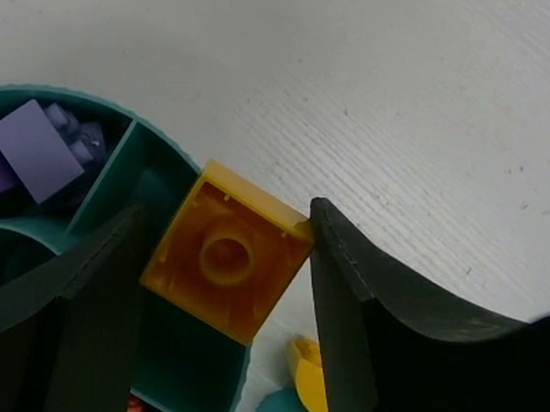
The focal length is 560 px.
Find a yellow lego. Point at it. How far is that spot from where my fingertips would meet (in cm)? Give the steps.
Where the fingertips would meet: at (230, 213), depth ≈ 14.9 cm
Yellow lego: at (236, 245), depth ≈ 13.3 cm
Forward = object depth - fingertip depth = 13.3 - 14.9 = -1.6 cm
Right of the fingertips ≈ 0.2 cm
Down from the fingertips ≈ 0.6 cm
Distance = √(forward² + right² + down²) = √((-1.6)² + 0.2² + 0.6²) = 1.7 cm
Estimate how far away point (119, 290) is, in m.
0.11
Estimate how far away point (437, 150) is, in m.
0.28
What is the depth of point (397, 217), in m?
0.28
